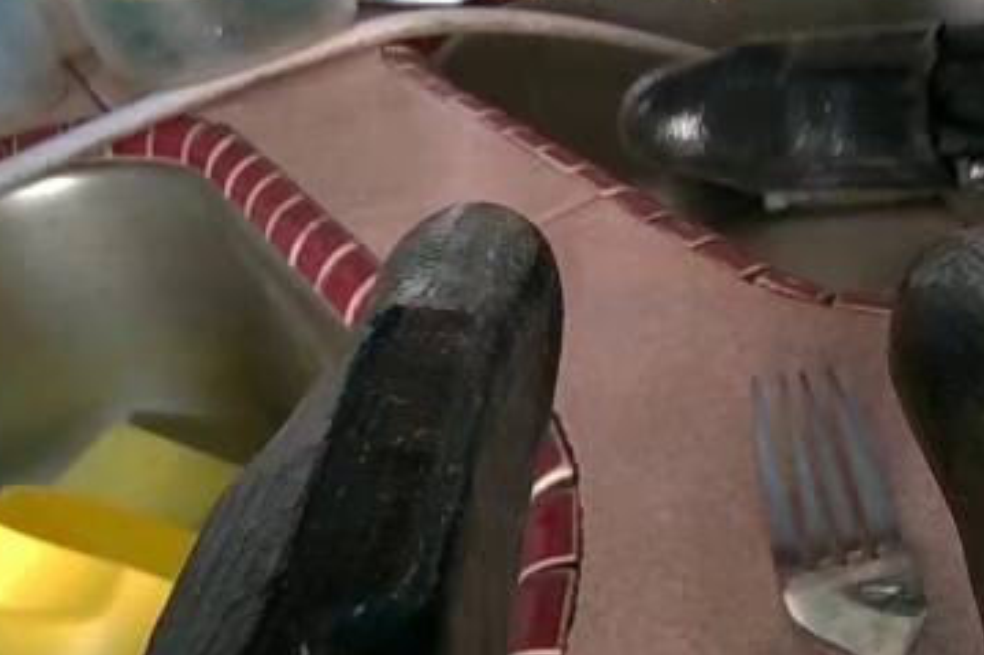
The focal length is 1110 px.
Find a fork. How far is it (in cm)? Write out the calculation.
Location: (845, 557)
Edge pixels: (797, 621), (922, 591)
Span in the image = sqrt((922 - 797)^2 + (621 - 591)^2) = 129 px
Physical span: about 2.3 cm
Depth = focal length * physical span / span in the image = 1110 * 2.3 / 129 = 19.8 cm
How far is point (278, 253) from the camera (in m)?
0.340
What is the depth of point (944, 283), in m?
0.094
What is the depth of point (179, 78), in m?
0.402
